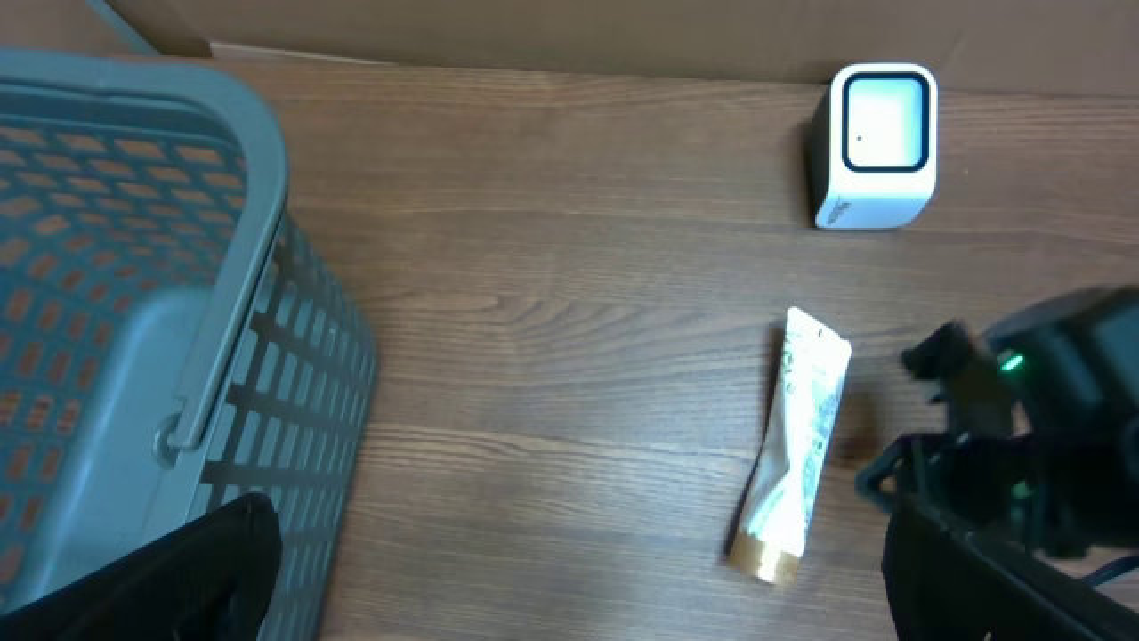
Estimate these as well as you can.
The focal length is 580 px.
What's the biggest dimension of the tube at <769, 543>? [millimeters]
212 millimeters
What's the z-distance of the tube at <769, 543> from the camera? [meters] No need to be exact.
0.44 meters
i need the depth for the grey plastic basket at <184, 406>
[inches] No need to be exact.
9 inches
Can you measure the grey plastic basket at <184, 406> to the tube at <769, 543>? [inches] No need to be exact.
15 inches
